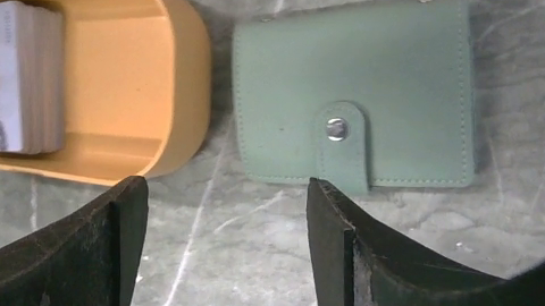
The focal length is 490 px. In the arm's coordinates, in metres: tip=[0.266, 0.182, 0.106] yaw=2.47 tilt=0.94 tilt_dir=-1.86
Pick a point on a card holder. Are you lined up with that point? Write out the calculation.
Card holder: pixel (354, 73)
Spot straight below the gripper: (314, 166)
Error right in the picture: about 0.018 m
Error up in the picture: about 0.041 m
Picture right, in the arm's axes = (cos(yaw), sin(yaw)) = (cos(2.47), sin(2.47)) = (-0.783, 0.622)
Picture up, in the arm's axes = (-sin(yaw), cos(yaw)) = (-0.622, -0.783)
Move = error right * picture right + error up * picture up = 0.018 * (-0.783, 0.622) + 0.041 * (-0.622, -0.783) = (-0.040, -0.021) m
New position = tip + move = (0.266, 0.182) + (-0.040, -0.021) = (0.226, 0.161) m
Distance to move = sqrt((-0.040)^2 + (-0.021)^2) = 0.045 m
Lined up (within 0.02 m)? 0.045 >= 0.02, so no
